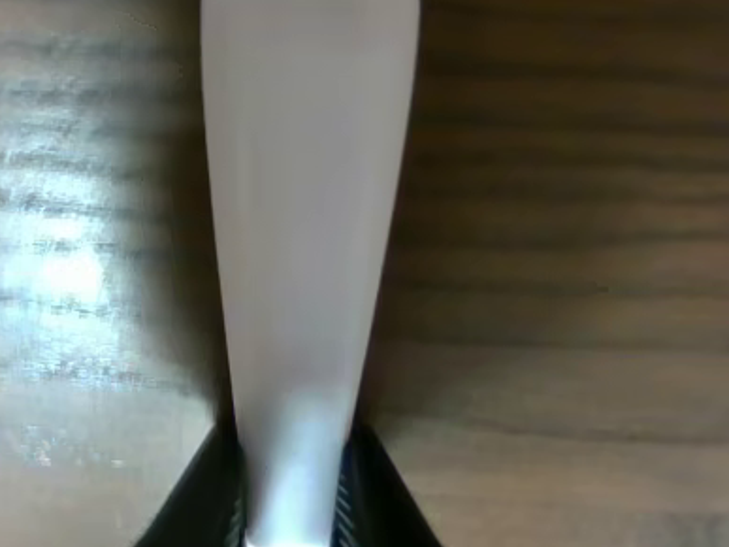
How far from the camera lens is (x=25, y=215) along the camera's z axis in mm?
74

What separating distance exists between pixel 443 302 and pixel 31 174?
0.057 m

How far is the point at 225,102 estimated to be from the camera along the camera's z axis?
2.71 inches

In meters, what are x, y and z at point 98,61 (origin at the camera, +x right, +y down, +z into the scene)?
(-0.030, -0.024, 0.065)

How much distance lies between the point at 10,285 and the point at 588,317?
8.0cm

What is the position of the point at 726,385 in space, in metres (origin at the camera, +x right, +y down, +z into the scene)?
(0.053, 0.016, 0.098)

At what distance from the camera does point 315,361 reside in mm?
87

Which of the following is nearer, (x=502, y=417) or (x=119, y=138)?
(x=119, y=138)

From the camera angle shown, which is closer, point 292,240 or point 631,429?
point 292,240

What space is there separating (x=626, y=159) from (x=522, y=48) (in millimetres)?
20

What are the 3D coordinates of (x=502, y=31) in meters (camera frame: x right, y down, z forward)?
(0.015, -0.027, 0.069)

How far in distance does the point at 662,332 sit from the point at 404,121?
49 millimetres

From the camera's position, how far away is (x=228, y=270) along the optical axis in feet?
0.260

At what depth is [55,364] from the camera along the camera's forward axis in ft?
0.281

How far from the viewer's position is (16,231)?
75 mm

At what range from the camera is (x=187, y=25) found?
0.065m

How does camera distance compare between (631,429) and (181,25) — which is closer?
(181,25)

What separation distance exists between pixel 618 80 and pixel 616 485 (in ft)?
0.222

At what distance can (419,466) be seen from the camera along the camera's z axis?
0.334ft

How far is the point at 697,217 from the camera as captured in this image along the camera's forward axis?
83mm

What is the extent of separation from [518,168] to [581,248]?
0.58 inches
